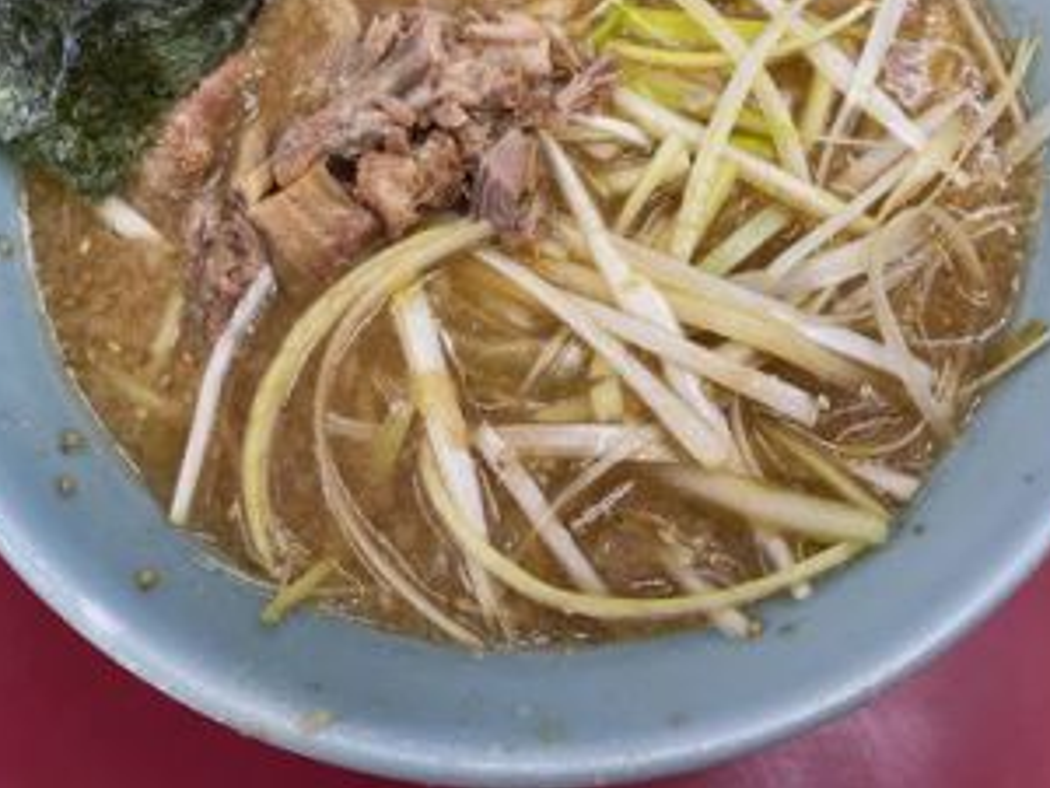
1. How far away does the miso ramen soup located at (575, 215) sit from the point where this was shot? Use a full sentence.
The range from the camera to the miso ramen soup located at (575, 215) is 38.3 centimeters.
2. Please estimate how far the miso ramen soup located at (575, 215) lies from the brown broth located at (481, 327). Use a full sentence.
The distance separating the miso ramen soup located at (575, 215) and the brown broth located at (481, 327) is roughly 2.4 centimeters.
